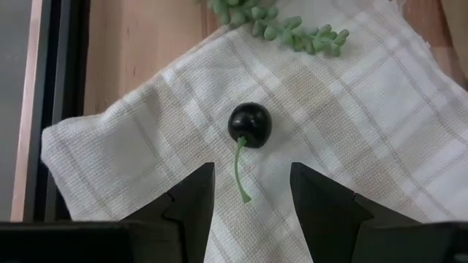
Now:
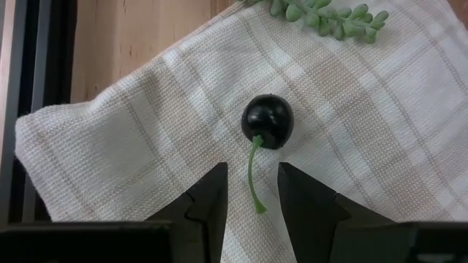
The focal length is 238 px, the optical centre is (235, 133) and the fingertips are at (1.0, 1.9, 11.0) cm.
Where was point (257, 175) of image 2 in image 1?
[243, 171]
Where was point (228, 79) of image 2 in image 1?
[217, 91]
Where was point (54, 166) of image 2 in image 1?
[73, 167]
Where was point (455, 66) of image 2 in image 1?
[410, 73]
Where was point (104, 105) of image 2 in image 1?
[114, 116]
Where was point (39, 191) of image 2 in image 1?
[60, 188]
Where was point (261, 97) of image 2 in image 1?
[243, 105]
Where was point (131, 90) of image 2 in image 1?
[136, 103]
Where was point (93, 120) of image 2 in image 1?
[105, 128]
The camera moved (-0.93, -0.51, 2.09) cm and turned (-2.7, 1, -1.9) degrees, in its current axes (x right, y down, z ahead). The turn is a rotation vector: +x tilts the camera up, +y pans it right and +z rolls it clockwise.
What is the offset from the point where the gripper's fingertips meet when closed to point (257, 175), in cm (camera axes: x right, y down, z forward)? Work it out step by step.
Match in image 1: (243, 171)
Lens distortion: small
Without the rotation = (243, 171) rotated by (2.7, -1, 1.9) degrees = (238, 160)
Disparity in x = 238 - 257 = -19 px
Pixels from centre = 238 - 235 = 3 px
Depth = (focal length * move right - pixels from centre * move ahead) / disparity = (238 * (-0.93) - 3 * 2.09) / (-19) = (-221.34 - 6.27) / (-19) = -227.61 / (-19) = 12.0 cm
Right of the camera = (x - centre x) * depth / focal length = (257 - 235) * 12.0 / 238 = 1.1 cm
Down from the camera = (y - centre y) * depth / focal length = (175 - 133) * 12.0 / 238 = 2.1 cm
From the fingertips = (right, down, depth) - fingertips = (1.1, 2.1, 12.0) - (1.0, 1.9, 11.0) = (0.1, 0.2, 1.0) cm
Between the fingers? maybe
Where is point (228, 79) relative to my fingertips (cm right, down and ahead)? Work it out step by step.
Match in image 1: (217, 91)
Lens distortion: small
Without the rotation = (217, 91) rotated by (2.7, -1, 1.9) degrees = (214, 79)
Disparity in x = 214 - 228 = -14 px
Pixels from centre = 214 - 235 = -21 px
Depth = (focal length * move right - pixels from centre * move ahead) / disparity = (238 * (-0.93) - (-21) * 2.09) / (-14) = (-221.34 - (-43.89)) / (-14) = -177.45 / (-14) = 12.7 cm
Right of the camera = (x - centre x) * depth / focal length = (228 - 235) * 12.7 / 238 = -0.4 cm
Down from the camera = (y - centre y) * depth / focal length = (79 - 133) * 12.7 / 238 = -2.9 cm
From the fingertips = (right, down, depth) - fingertips = (-0.4, -2.9, 12.7) - (1.0, 1.9, 11.0) = (-1.4, -4.8, 1.7) cm
Between the fingers? no
